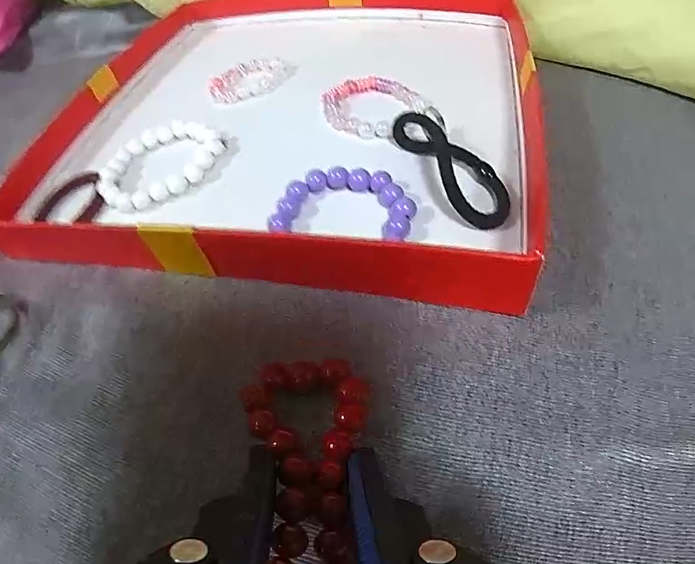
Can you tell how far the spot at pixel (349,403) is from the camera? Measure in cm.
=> Around 13.6 cm
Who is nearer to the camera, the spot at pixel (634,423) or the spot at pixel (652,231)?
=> The spot at pixel (634,423)
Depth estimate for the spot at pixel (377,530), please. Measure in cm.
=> Around 8.2 cm
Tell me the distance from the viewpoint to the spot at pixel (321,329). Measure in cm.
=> Around 16.3 cm
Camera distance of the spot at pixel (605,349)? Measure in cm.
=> Around 15.1 cm
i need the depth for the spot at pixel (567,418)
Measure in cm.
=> Around 13.6 cm
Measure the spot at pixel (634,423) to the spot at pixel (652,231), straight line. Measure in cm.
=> Around 10.1 cm
